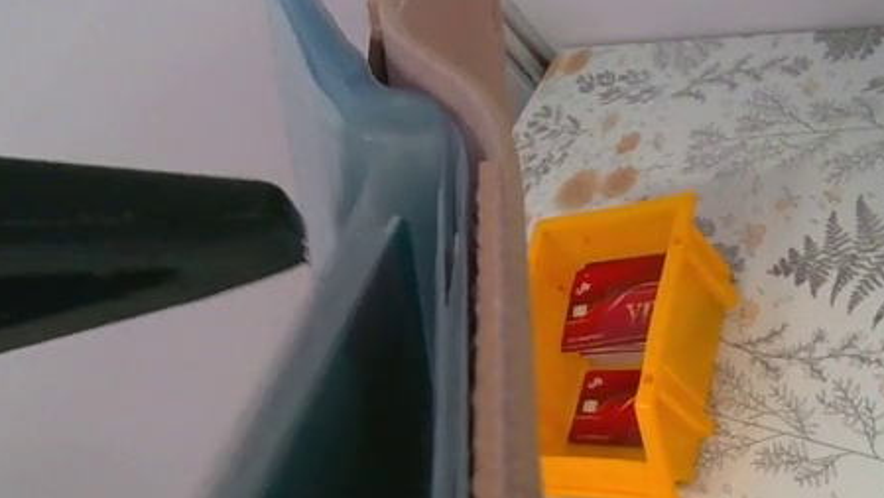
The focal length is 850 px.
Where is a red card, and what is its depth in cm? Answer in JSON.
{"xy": [615, 288], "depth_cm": 56.1}
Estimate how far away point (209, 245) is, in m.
0.090
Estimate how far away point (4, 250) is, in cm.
8.0
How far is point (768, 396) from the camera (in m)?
0.493
